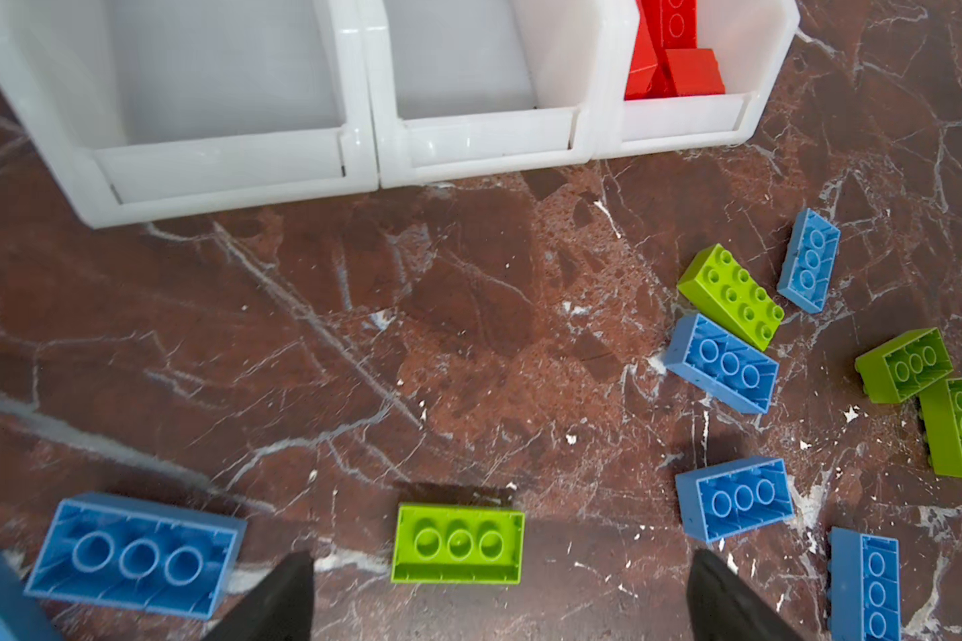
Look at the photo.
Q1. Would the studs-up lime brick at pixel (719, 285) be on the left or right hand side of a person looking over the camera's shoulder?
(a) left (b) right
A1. (b)

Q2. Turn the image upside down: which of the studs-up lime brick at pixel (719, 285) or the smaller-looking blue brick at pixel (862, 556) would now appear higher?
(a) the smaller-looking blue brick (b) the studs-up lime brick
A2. (a)

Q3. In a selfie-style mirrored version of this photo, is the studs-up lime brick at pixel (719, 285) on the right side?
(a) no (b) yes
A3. (a)

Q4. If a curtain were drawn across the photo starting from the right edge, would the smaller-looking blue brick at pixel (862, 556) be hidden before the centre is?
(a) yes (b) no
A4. (a)

